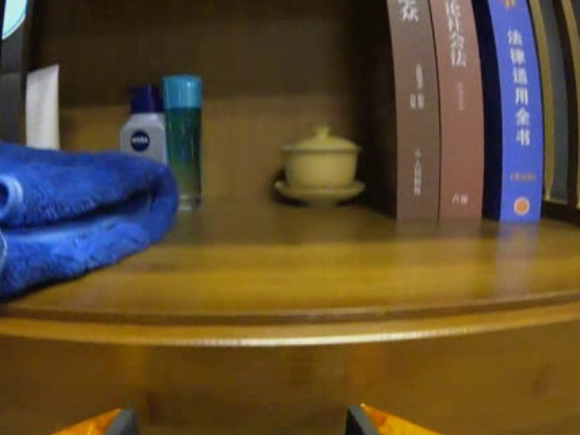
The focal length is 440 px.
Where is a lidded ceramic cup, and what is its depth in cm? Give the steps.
Position in the image: (321, 167)
Edge pixels: (281, 168), (357, 163)
Span in the image = √((357 − 281)² + (168 − 163)²) = 76 px
Actual span ≈ 7.0 cm
Distance from the camera = focal length × actual span ÷ span in the image = 440 × 7.0 ÷ 76 = 40.5 cm
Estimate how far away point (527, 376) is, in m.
0.144
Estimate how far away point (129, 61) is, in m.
0.460
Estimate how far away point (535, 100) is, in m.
0.284
